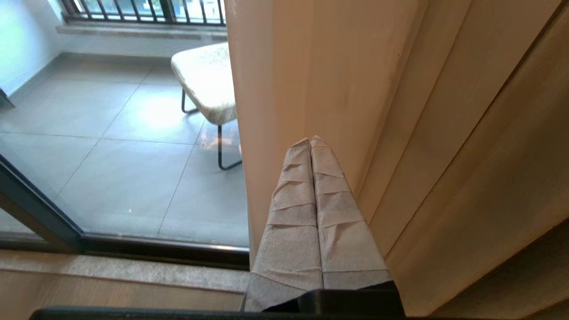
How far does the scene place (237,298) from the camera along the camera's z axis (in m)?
1.128

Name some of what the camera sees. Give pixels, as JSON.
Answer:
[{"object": "curtains", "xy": [400, 110]}]
